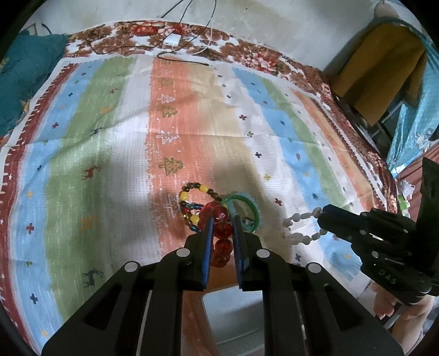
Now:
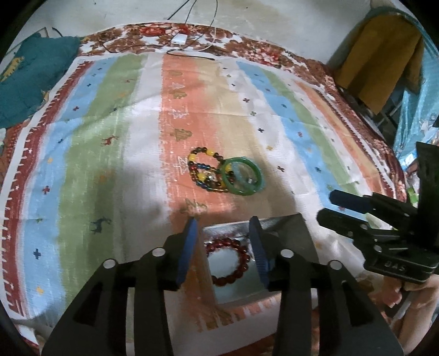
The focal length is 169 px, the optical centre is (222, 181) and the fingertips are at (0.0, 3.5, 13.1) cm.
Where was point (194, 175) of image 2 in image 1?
[186, 218]
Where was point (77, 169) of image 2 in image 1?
[59, 209]
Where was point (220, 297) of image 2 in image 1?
[218, 338]
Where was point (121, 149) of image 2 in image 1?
[104, 186]
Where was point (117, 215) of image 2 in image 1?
[109, 268]
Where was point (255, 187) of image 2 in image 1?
[252, 228]
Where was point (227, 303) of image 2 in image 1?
[223, 343]
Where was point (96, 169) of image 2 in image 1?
[79, 210]
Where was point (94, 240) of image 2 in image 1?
[88, 292]
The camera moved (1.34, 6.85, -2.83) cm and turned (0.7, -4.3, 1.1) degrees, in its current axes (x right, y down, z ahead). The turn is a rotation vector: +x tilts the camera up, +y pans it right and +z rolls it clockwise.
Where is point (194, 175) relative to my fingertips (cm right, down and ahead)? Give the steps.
Same point in image 1: (186, 218)
Lens distortion: small
Corrected for the turn = (186, 218) rotated by (-0.7, 4.3, -1.1) degrees = (200, 220)
Shift in y = 220 − 175 = 45 px
Pixels from centre = 220 − 181 = 39 px
Depth = (focal length × move down − pixels from centre × move ahead) / shift = (169 × 6.85 − 39 × (-2.83)) / 45 = (1157.65 − (-110.37)) / 45 = 1268.02 / 45 = 28.2 cm
Right of the camera = (x − centre x) × depth / focal length = (194 − 222) × 28.2 / 169 = -4.7 cm
Down from the camera = (y − centre y) × depth / focal length = (175 − 181) × 28.2 / 169 = -1.0 cm
From the fingertips = (right, down, depth) − fingertips = (-4.7, -1.0, 28.2) − (0.0, 3.5, 13.1) = (-4.7, -4.5, 15.1) cm
Between the fingers? no
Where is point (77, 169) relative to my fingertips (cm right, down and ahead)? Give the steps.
Same point in image 1: (59, 209)
Lens distortion: too large to triangulate
Estimated depth ≈ 20.7 cm
Right of the camera ≈ -24.6 cm
Down from the camera ≈ -1.9 cm
From the fingertips = (right, down, depth) − fingertips = (-24.6, -1.9, 20.7) − (0.0, 3.5, 13.1) = (-24.6, -5.4, 7.6) cm
Between the fingers? no
